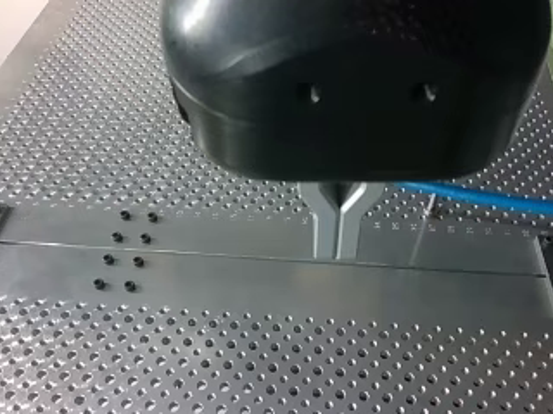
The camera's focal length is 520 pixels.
- How far into the scene is the surface at (465, 395), counting from the camera?
- 44 cm
- The surface at (438, 387) is how far from the camera?
- 45 cm
- which is deeper the surface at (128, 71) or the surface at (140, 171)
- the surface at (128, 71)
- how far away is the surface at (168, 150) from the camera in this shot
- 66 cm
- From the camera, how far is the surface at (465, 301)?
- 51 cm
